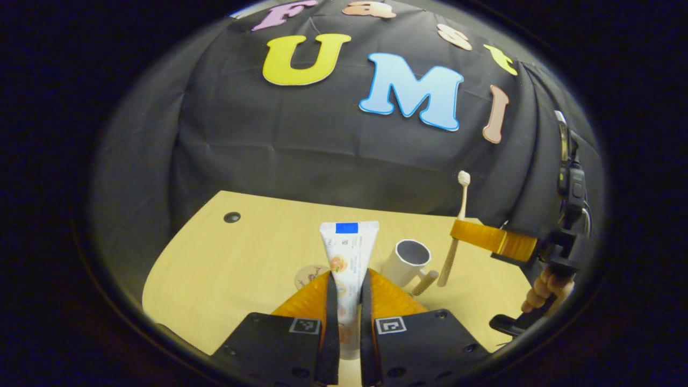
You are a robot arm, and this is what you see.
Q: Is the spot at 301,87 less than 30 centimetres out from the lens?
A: No
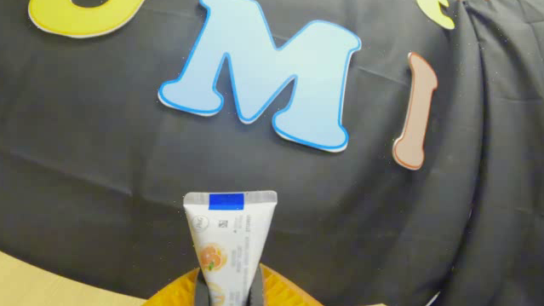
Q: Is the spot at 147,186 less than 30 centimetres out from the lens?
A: No
